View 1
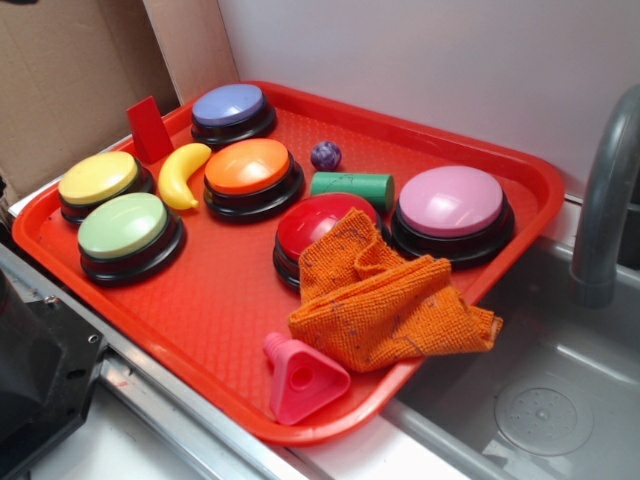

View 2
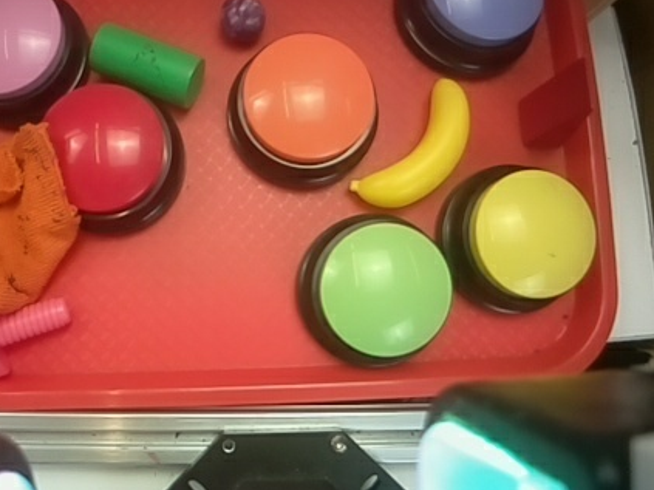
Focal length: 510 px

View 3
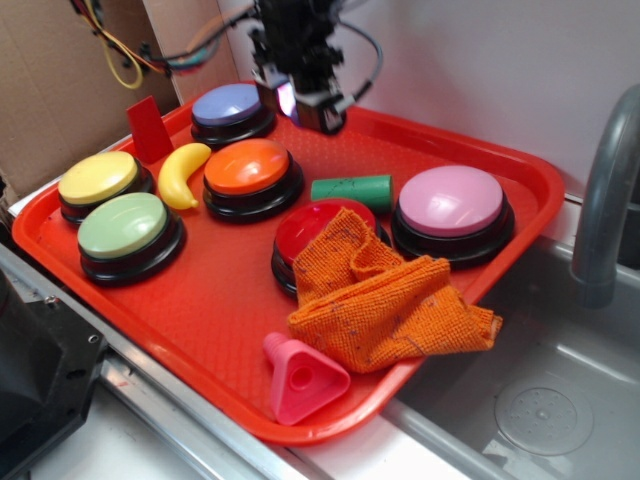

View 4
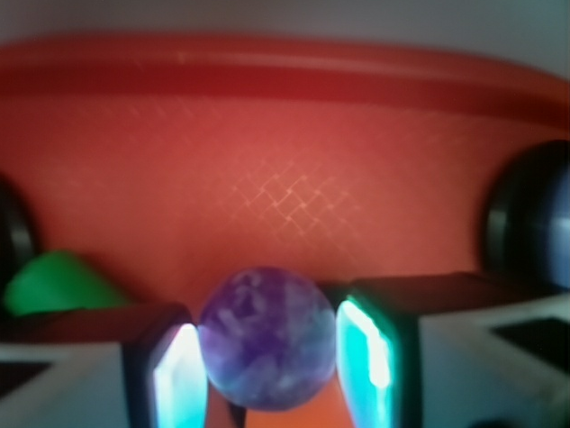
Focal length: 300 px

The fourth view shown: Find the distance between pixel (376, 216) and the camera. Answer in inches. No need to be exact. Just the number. 5
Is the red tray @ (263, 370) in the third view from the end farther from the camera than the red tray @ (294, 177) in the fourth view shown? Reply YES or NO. YES
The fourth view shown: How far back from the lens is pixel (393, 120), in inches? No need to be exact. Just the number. 5
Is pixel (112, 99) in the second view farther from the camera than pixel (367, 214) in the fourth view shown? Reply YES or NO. YES
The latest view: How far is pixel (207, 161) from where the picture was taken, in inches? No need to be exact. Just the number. 5
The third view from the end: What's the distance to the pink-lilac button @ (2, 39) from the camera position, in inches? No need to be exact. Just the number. 10
